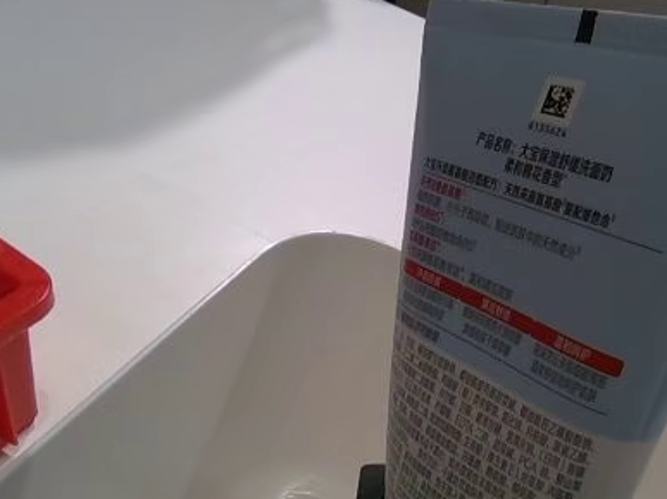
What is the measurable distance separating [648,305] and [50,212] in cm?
38.4

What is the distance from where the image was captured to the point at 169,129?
503mm

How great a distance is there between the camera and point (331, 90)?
59.5 cm

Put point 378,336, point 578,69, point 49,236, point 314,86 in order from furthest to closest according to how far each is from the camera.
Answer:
point 314,86 > point 49,236 > point 378,336 > point 578,69

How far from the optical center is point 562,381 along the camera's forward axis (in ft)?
0.313

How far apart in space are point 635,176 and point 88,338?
30.9 centimetres

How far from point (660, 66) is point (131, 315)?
1.055ft

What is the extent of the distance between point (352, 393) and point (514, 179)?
0.592 feet

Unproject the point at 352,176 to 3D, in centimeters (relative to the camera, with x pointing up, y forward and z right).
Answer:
(5.2, 50.1, 1.5)

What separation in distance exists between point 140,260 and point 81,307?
46 mm

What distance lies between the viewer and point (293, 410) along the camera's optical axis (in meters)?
0.268

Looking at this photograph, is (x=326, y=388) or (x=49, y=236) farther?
(x=49, y=236)

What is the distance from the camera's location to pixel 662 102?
0.256 ft

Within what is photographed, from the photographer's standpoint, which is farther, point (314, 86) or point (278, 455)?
point (314, 86)

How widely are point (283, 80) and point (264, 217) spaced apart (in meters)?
0.194

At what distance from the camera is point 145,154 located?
0.475 metres

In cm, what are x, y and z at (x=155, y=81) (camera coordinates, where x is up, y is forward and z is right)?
(12.7, 55.0, -13.3)

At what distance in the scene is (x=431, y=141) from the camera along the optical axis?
10.6 centimetres

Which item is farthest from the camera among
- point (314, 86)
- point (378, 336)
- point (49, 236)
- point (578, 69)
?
point (314, 86)

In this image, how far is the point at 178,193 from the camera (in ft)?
1.469

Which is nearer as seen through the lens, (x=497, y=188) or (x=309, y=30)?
(x=497, y=188)

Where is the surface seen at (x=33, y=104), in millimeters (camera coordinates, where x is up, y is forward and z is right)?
(97, 494, -200)

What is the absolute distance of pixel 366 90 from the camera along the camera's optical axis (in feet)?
1.995
